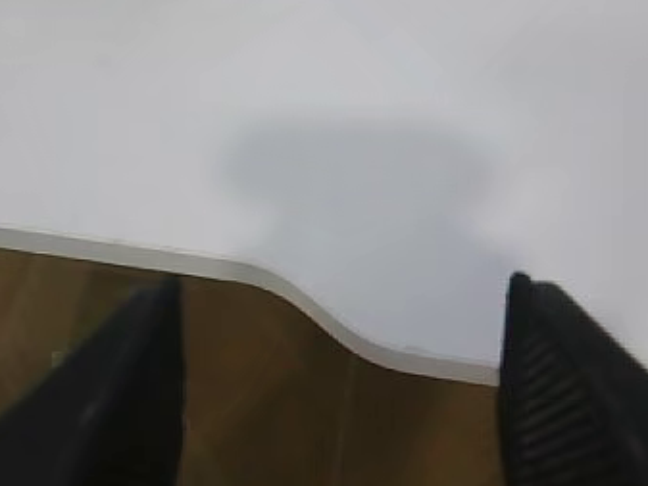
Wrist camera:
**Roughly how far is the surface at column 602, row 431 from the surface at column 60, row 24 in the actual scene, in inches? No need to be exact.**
~14 inches

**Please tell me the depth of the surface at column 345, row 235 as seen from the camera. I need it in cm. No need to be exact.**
~35 centimetres

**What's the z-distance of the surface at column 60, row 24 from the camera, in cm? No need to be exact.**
~40 centimetres

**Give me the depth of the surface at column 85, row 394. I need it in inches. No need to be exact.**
~4 inches

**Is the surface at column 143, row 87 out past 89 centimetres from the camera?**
no

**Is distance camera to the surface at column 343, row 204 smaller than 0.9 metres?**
yes

